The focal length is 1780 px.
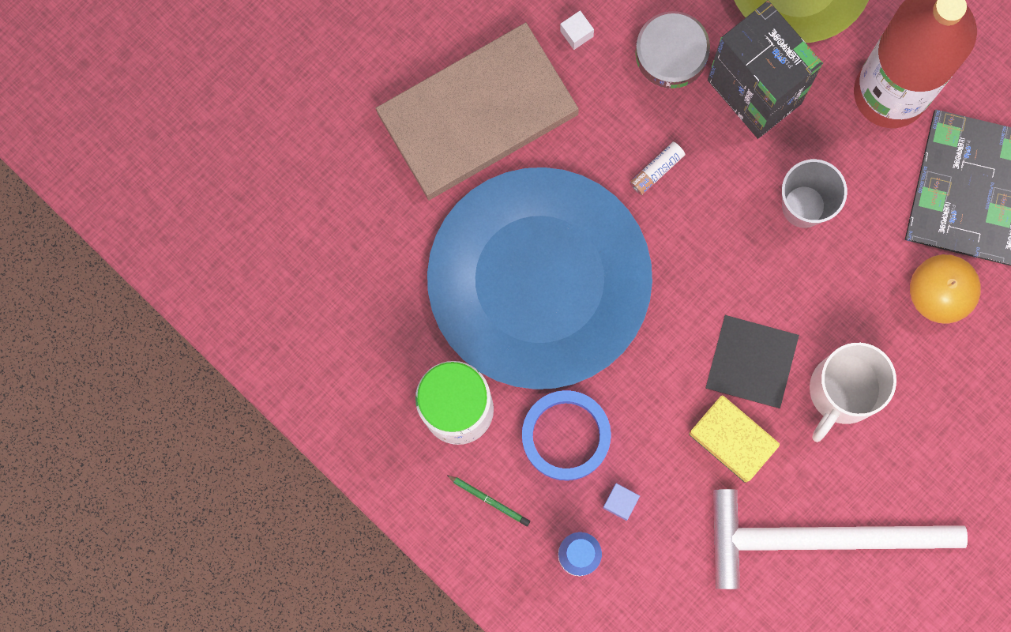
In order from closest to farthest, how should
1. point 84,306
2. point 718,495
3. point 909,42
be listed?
point 909,42 < point 718,495 < point 84,306

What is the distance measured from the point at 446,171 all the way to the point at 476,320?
6.87 inches

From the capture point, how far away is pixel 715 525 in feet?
6.536

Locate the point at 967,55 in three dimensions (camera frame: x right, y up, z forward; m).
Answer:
(0.478, 0.270, 1.845)

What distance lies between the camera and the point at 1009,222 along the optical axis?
2047mm

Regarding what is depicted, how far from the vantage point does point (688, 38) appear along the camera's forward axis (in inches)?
81.15

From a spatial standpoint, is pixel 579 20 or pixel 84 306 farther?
pixel 84 306

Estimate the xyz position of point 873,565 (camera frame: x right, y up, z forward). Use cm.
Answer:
(41.3, -28.0, 200.1)

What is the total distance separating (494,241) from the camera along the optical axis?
6.765 feet

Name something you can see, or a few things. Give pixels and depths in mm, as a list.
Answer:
- bottle [580, 554]: 1895 mm
- cup [813, 193]: 2062 mm

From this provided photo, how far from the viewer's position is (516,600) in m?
2.004

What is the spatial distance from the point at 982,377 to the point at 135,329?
148.4 cm

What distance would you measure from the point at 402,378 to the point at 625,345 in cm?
25.9

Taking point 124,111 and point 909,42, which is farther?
point 124,111

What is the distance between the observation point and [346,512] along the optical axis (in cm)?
290.4

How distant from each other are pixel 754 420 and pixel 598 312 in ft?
0.710

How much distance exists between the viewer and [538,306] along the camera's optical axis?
2050 mm

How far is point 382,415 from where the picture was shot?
6.688 feet
